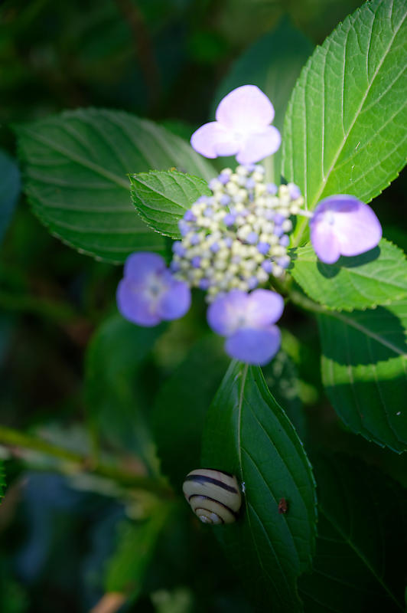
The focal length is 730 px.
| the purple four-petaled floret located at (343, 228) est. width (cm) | 2.4 |
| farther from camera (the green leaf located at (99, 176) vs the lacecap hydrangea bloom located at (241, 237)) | green leaf |
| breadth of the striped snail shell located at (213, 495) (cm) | 2.0 |
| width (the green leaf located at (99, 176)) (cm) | 6.9 |
